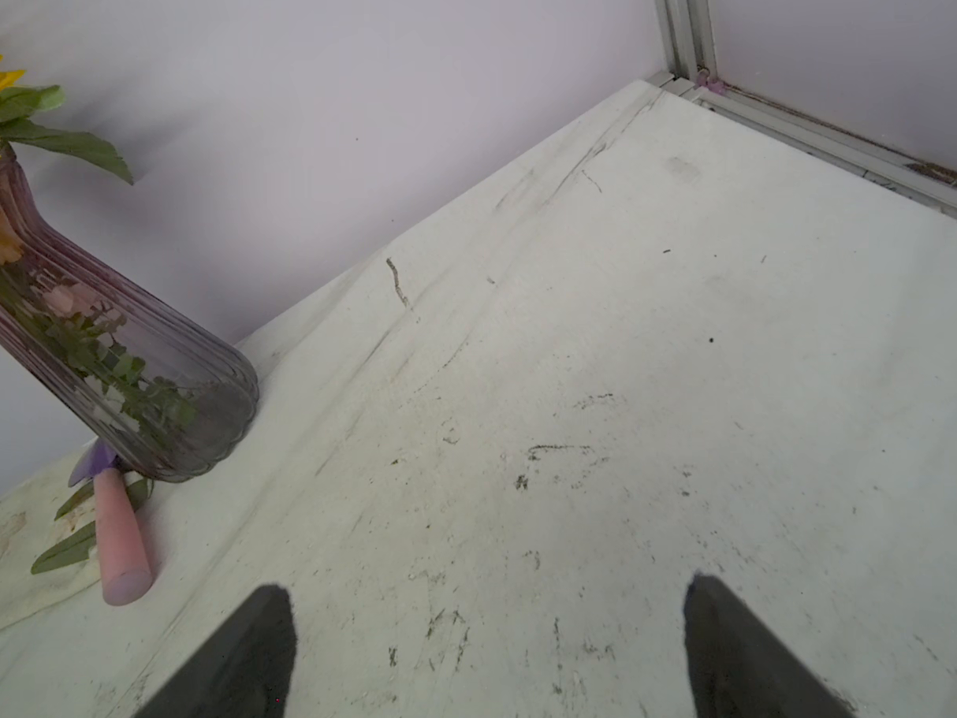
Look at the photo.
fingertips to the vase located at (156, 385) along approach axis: 22.9 centimeters
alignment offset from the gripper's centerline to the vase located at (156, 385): left by 21.0 centimeters, down by 11.5 centimeters
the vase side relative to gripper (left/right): left
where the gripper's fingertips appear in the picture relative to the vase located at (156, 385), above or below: below
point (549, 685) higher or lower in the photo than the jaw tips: lower
